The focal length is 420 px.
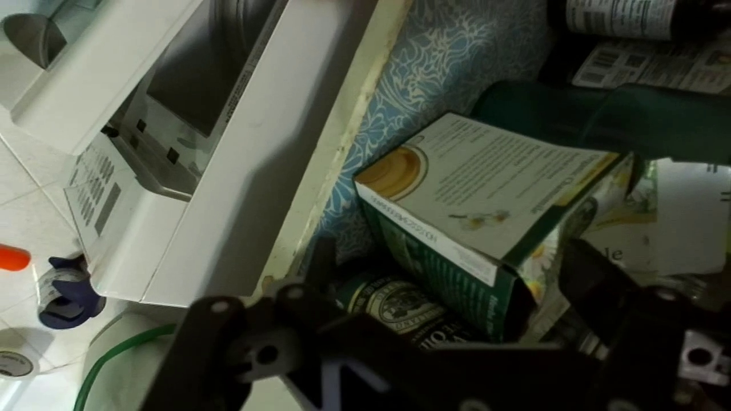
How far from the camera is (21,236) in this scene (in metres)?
0.452

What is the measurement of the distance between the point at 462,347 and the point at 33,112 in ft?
0.807

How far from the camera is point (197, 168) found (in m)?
0.300

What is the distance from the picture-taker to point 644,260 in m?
0.198

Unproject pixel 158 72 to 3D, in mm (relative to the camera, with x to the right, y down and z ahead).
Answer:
(-221, -142, 441)

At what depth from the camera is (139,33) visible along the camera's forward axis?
0.760 feet

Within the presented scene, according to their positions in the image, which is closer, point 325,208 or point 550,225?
point 550,225

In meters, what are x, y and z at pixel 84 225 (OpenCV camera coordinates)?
(-0.226, 0.015, 0.333)

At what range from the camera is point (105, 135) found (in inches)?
14.28

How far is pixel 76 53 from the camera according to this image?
0.725ft

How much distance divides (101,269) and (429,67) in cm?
24.6

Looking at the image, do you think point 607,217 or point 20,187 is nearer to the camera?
point 607,217

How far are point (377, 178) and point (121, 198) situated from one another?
191 mm

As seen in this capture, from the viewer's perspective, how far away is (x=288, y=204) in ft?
1.096

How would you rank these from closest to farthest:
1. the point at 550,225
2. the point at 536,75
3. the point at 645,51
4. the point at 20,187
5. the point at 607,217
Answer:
the point at 550,225 → the point at 607,217 → the point at 645,51 → the point at 536,75 → the point at 20,187

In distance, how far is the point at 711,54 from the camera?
0.249 metres

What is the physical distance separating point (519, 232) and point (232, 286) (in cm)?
23.9

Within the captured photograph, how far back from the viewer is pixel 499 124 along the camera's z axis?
257 millimetres

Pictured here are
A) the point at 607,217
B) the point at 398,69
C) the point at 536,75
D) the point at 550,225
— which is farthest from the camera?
the point at 536,75

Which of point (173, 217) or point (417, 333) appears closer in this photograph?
point (417, 333)

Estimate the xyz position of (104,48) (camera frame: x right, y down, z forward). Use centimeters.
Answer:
(-14.1, -8.5, 22.4)

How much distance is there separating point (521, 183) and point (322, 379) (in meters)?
0.135

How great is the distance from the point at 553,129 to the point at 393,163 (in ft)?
0.295
